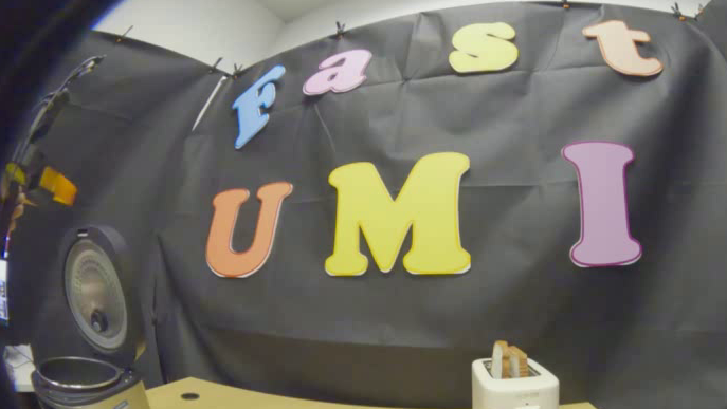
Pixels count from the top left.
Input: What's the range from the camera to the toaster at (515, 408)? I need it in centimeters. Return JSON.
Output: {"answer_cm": 35.7}
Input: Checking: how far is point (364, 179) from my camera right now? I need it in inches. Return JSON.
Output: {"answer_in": 35.0}
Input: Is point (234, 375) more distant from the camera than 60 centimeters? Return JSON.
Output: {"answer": true}
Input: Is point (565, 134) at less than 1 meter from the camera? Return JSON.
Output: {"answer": true}
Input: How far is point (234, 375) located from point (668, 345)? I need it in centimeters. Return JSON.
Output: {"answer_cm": 114.2}
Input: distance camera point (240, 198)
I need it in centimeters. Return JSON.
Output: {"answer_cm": 105.8}
